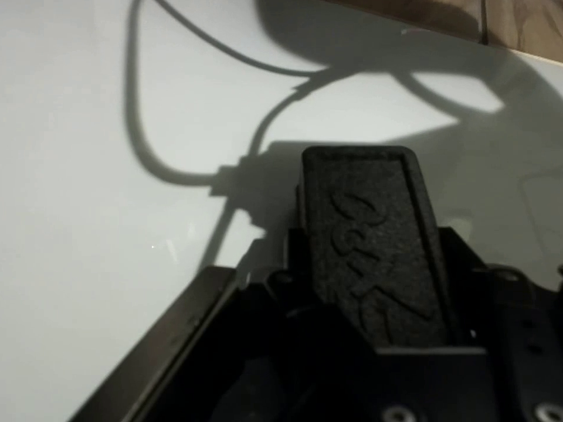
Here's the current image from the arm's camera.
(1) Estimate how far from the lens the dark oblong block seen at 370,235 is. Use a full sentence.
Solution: The z-distance from the camera to the dark oblong block seen at 370,235 is 14.7 cm.
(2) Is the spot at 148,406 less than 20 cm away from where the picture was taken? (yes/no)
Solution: yes
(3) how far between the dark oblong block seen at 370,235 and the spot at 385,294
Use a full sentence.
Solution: The estimated distance from the spot at 385,294 to the dark oblong block seen at 370,235 is 2.3 cm.
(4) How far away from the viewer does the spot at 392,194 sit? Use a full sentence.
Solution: Relative to the camera, the spot at 392,194 sits at a depth of 16.0 cm.
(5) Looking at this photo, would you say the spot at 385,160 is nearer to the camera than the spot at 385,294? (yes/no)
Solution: no
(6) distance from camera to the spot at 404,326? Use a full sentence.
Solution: The range from the camera to the spot at 404,326 is 12.6 cm.
